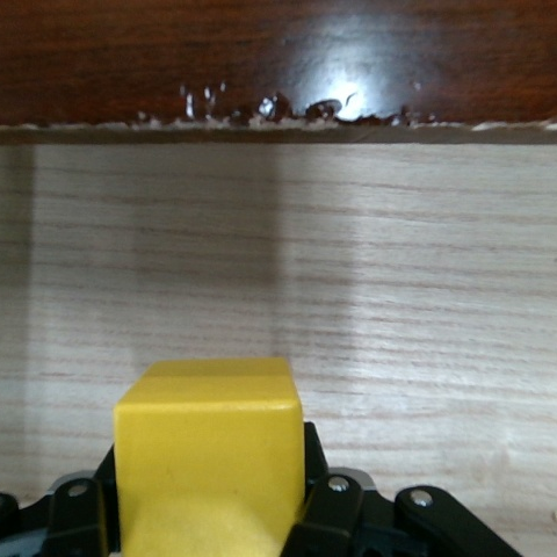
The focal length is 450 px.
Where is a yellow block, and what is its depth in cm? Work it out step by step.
Position in the image: (208, 429)
Edge pixels: (115, 457), (303, 457)
Span in pixels = 303 - 115 = 188 px
Actual span ≈ 4.9 cm
Depth = focal length · actual span / span in pixels = 450 · 4.9 / 188 = 11.7 cm
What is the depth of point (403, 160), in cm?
19.3
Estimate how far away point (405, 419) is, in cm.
19.1
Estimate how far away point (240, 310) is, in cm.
19.5
